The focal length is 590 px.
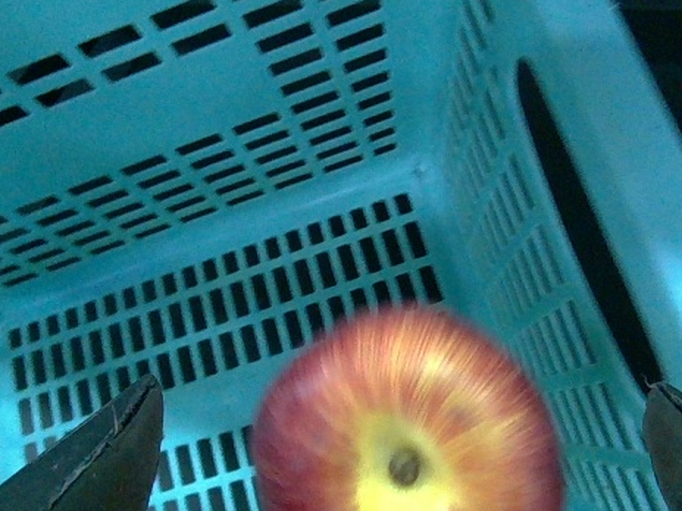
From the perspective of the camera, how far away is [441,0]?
9.15 inches

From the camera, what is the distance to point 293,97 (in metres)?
0.274

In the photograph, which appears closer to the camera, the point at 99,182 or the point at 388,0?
the point at 388,0

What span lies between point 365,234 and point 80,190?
158 millimetres

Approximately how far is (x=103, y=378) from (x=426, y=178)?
0.231 meters

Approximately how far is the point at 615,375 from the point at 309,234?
0.224 meters

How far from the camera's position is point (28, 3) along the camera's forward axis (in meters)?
0.198

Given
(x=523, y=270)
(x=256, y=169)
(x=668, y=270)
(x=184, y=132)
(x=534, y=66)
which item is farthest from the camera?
(x=256, y=169)

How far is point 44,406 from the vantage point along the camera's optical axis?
36.2cm

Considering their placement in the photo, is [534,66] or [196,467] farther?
[196,467]

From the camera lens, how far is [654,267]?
0.133 m

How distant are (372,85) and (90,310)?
228 mm

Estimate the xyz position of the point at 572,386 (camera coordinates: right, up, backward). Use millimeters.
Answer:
(85, -48, -212)

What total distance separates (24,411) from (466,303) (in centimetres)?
27.7

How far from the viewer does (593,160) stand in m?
0.150

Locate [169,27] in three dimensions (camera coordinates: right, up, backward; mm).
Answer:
(-65, 86, -224)

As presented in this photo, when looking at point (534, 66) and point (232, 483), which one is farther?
point (232, 483)

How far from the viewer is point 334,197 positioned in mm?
359

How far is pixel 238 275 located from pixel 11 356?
0.518ft

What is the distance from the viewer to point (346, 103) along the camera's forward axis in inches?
11.43

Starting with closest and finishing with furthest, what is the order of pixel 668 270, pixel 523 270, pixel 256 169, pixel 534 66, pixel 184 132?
pixel 668 270 → pixel 534 66 → pixel 523 270 → pixel 184 132 → pixel 256 169

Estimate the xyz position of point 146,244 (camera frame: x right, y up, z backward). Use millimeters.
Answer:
(-118, 7, -357)

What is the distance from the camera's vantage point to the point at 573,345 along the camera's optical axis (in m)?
0.200
